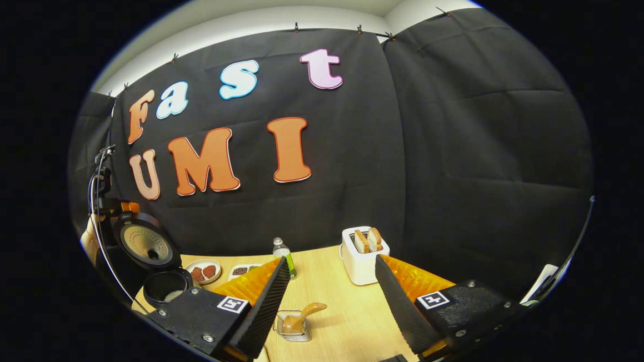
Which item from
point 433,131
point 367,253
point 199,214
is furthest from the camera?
point 199,214

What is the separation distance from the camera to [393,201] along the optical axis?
2.845 ft

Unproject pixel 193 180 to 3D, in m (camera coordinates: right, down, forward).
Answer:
(-0.611, -0.003, 0.680)

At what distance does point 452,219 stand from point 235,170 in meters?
0.976

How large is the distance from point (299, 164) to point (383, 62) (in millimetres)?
782

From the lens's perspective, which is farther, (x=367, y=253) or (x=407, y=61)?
(x=407, y=61)

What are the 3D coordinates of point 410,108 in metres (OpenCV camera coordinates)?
(0.432, -0.406, 0.729)

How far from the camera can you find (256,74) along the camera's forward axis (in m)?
0.639

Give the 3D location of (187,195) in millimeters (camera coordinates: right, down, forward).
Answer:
(-662, 83, 687)

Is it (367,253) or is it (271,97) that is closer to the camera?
(367,253)

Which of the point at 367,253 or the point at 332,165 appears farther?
the point at 332,165

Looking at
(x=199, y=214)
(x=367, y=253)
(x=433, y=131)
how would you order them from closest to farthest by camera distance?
(x=367, y=253) → (x=433, y=131) → (x=199, y=214)

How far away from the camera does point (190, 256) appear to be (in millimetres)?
717

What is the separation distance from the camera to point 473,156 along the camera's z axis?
48.5 cm

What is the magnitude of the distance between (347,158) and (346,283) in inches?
23.24

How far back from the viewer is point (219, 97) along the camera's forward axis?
62.7 cm

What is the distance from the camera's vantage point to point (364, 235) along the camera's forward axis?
1.794 ft

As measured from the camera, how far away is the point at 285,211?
2.612 ft

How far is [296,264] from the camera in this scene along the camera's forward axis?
0.671 meters

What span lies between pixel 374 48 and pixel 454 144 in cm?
73.9

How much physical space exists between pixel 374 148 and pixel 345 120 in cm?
20.3

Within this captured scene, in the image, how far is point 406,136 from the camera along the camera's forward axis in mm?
797

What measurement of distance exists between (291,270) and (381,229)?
21.43 inches
